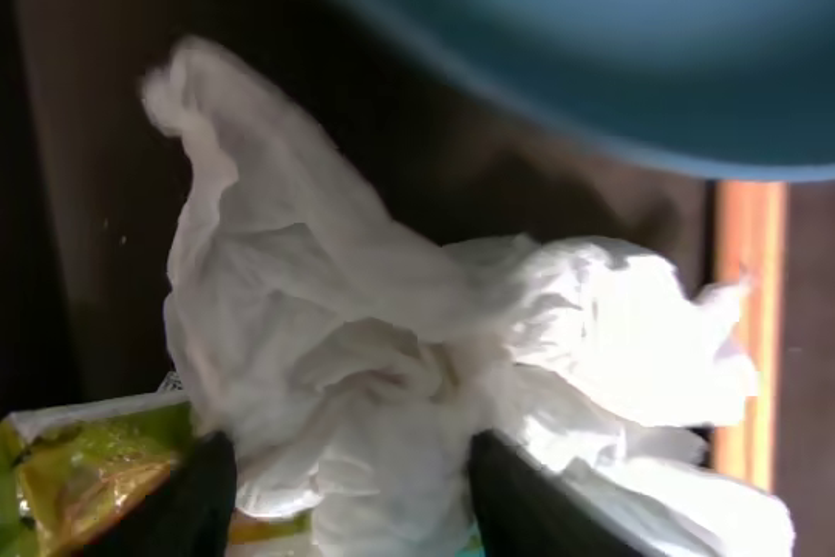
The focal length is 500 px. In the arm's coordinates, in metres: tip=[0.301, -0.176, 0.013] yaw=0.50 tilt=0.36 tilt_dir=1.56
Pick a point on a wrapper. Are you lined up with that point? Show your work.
Wrapper: at (81, 474)
Where the gripper would land: (342, 457)
Gap right in the picture ≈ -0.047 m
Gap up in the picture ≈ -0.001 m
Picture right, in the arm's axes = (cos(yaw), sin(yaw)) = (cos(0.50), sin(0.50)) = (0.878, 0.479)
Picture up, in the arm's axes = (-sin(yaw), cos(yaw)) = (-0.479, 0.878)
Move = gap right * picture right + gap up * picture up = -0.047 * (0.878, 0.479) + (-0.001) * (-0.479, 0.878) = (-0.041, -0.023) m
New position = tip + move = (0.301, -0.176) + (-0.041, -0.023) = (0.260, -0.199) m
Length of the move = sqrt((-0.041)^2 + (-0.023)^2) = 0.047 m
Lined up (within 0.02 m)? 0.047 >= 0.02, so no
